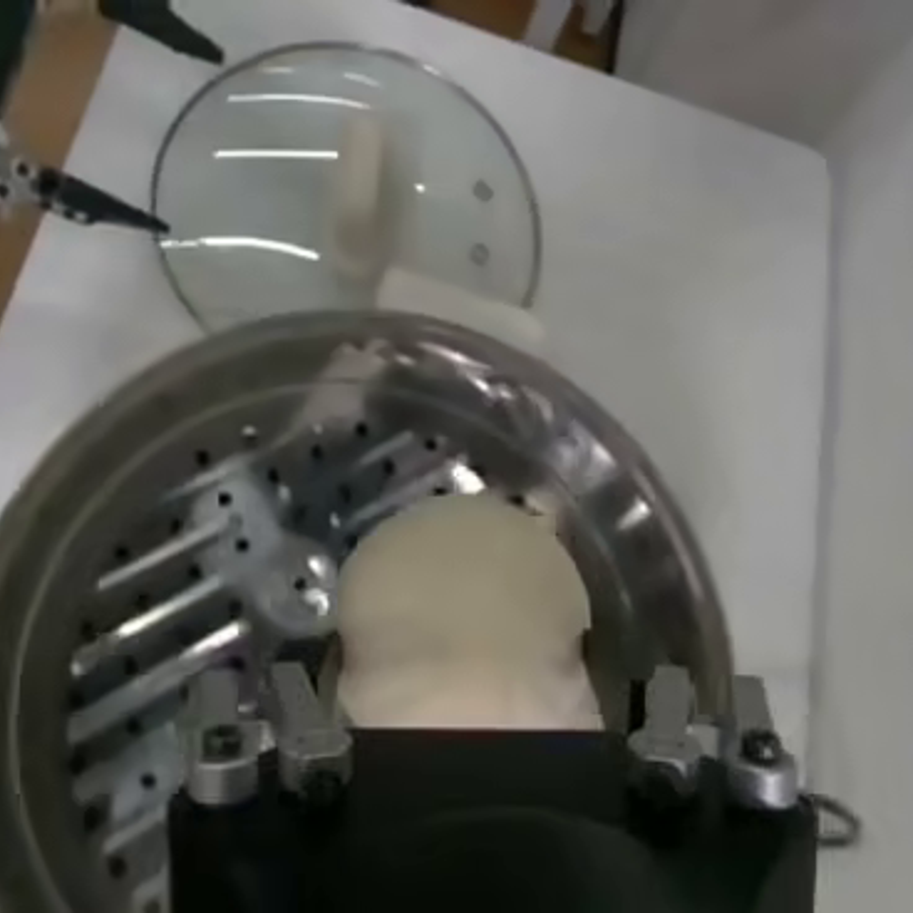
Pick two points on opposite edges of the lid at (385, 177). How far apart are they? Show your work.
Actual span ≈ 27.4 cm
Opposite edges: (153, 194), (522, 167)
Span in the image = √((522 − 153)² + (194 − 167)²) = 370 px
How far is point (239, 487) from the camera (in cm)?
38.6
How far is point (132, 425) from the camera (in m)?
0.335
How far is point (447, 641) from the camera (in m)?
0.221
